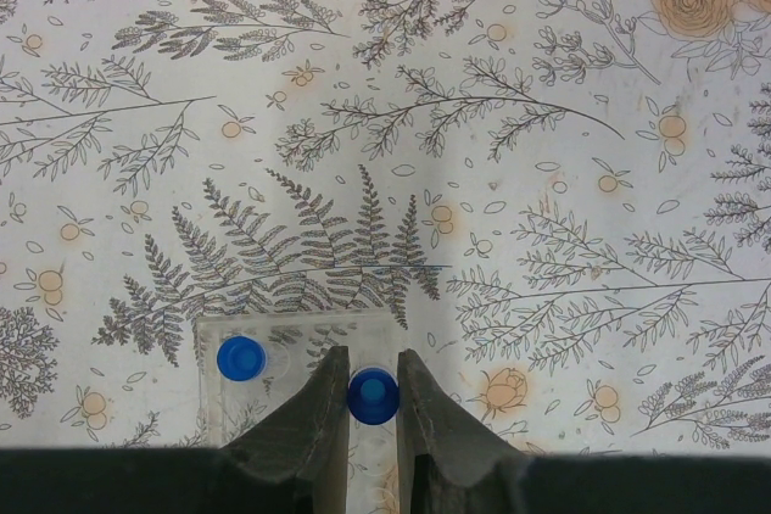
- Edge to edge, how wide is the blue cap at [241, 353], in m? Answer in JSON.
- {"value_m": 0.013}
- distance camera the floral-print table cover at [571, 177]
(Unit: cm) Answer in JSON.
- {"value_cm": 24.3}
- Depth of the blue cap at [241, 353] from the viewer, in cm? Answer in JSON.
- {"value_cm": 14.7}
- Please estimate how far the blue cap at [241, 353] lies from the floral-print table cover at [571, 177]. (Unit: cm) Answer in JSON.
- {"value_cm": 17.5}
